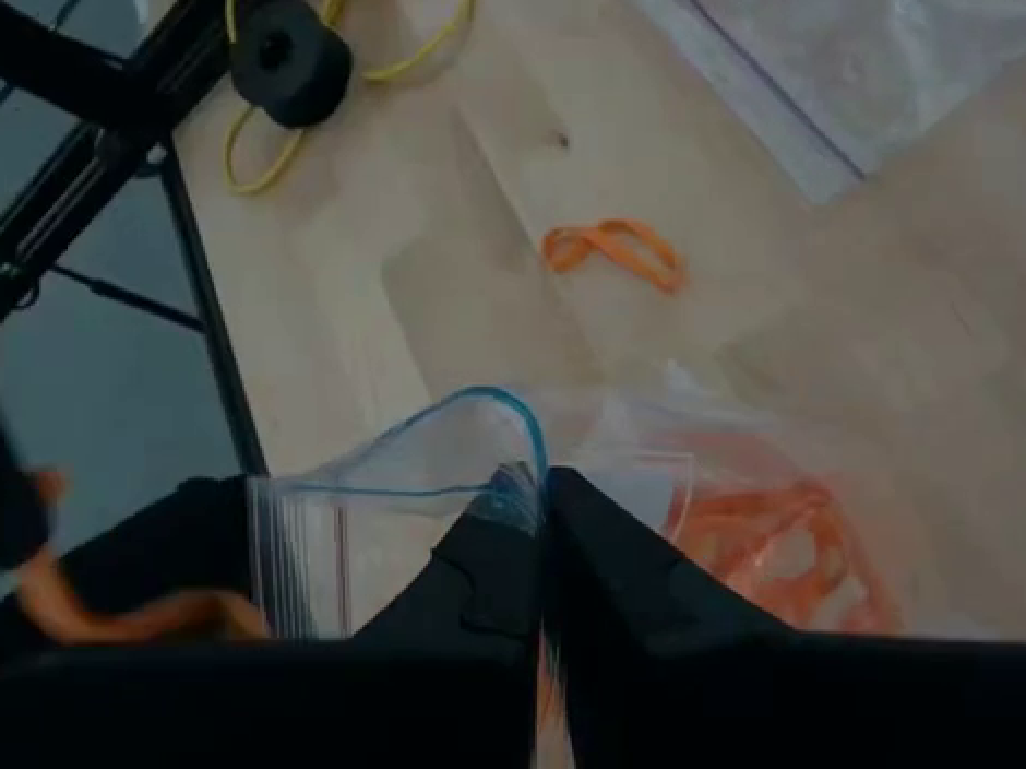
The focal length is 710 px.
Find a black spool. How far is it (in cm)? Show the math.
Position in the image: (291, 60)
Opposite edges: (251, 104), (326, 29)
Span in pixels = sqrt((326 - 251)^2 + (104 - 29)^2) = 106 px
Actual span: about 6.4 cm
Depth = focal length * actual span / span in pixels = 710 * 6.4 / 106 = 42.9 cm
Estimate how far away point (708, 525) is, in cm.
19.0
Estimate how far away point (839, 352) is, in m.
0.266
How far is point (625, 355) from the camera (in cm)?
31.2
